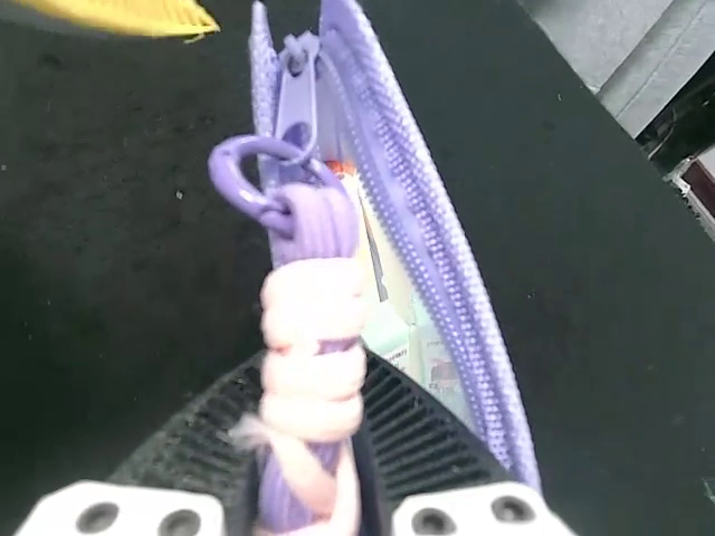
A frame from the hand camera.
Query: Which is nearer to us in this shot, the slider at (294, 77) or the point at (445, 135)?
Result: slider at (294, 77)
Query: How much distance lies between the point at (468, 27) and the slider at (294, 77), point to point? In centimeters, please. Number only.
Result: 33.2
Query: Next: the point at (353, 367) or the point at (246, 226), which is closer to the camera?
Result: point at (353, 367)
Query: How far is the point at (468, 27) from me, looking through this camera? In centimeters, please. Number only.
Result: 41.0
Query: Is the point at (315, 289) at less than 4 cm from the camera?
Result: No.
Query: Is the point at (217, 452) set back farther from the camera than the point at (51, 477)?
Result: No.
